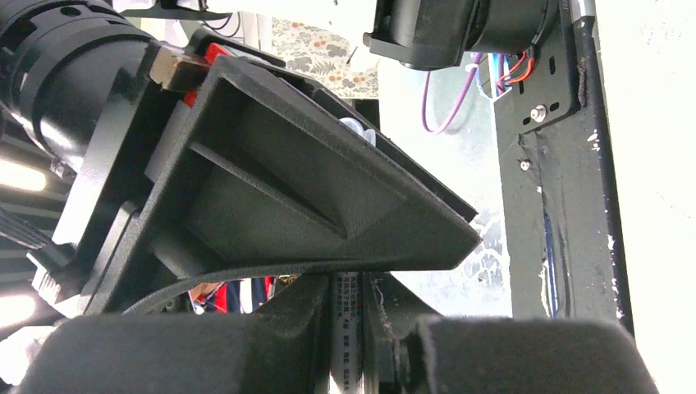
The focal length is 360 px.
The scene depth at the surface at (101, 201) is 0.11 m.
The distance from the camera to the surface at (363, 285) is 0.10 m.
Looking through the camera, the surface at (392, 109) is about 0.76 m away.
From the lens, the surface at (599, 242) is about 0.26 m away.
Straight-line distance, the surface at (443, 309) to the surface at (101, 201): 0.49 m.
The camera sees the surface at (443, 309) at a depth of 0.52 m.
The surface at (528, 80) lies at a distance from the surface at (392, 109) of about 0.45 m.
The surface at (528, 80) has a depth from the camera of 0.32 m.
